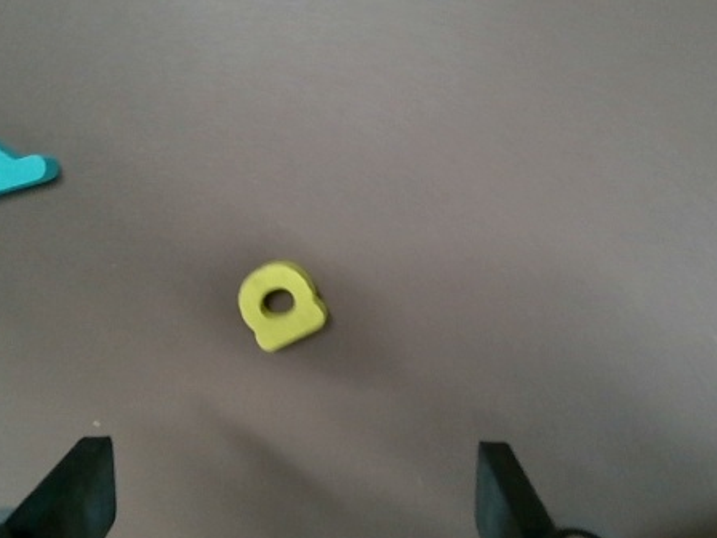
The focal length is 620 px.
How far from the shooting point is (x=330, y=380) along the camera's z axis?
0.211 metres

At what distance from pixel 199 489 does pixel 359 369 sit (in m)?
0.074

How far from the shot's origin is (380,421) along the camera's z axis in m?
0.212

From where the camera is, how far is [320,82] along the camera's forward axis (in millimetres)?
193

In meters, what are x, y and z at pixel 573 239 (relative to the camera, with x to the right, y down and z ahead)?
(0.068, -0.009, 0.196)

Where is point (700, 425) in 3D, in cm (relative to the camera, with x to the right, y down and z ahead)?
(11.0, 5.0, 20.4)

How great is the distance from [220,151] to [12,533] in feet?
0.406

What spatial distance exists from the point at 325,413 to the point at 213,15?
0.448 ft

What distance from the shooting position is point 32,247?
0.693ft

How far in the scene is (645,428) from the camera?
0.673 ft

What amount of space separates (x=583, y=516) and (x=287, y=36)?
185mm

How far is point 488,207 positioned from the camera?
196 mm

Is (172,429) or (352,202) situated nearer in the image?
(352,202)

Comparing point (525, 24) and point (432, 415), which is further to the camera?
point (432, 415)

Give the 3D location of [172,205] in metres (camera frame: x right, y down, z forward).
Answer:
(-0.062, -0.021, 0.204)

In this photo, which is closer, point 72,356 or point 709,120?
point 709,120

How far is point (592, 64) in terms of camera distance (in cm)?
18.6

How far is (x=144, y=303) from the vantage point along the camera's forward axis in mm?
212

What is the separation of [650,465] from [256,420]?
0.430 ft

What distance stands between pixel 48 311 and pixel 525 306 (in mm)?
163

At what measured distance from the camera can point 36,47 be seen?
0.650 feet
